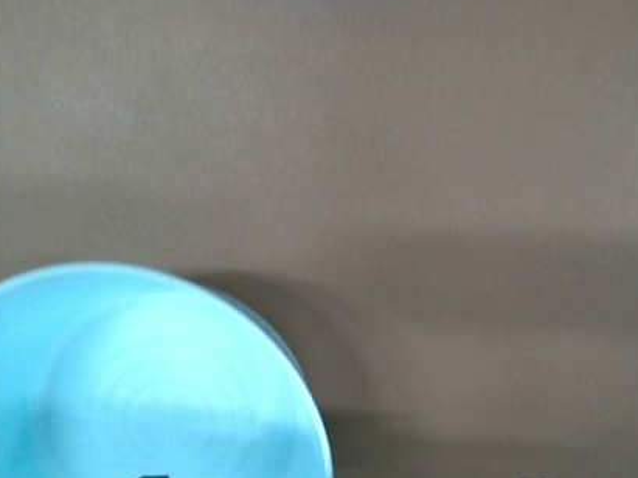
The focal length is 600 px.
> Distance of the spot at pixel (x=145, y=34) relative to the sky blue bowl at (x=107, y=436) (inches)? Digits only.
5.2
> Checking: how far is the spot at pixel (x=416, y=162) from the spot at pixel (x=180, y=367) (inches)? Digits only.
4.0
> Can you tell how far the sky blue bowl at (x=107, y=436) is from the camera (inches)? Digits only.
8.1
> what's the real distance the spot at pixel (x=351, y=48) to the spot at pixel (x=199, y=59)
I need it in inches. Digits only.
1.9
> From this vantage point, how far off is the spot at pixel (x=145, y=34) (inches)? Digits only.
7.9
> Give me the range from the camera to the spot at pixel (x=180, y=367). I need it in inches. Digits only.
7.9
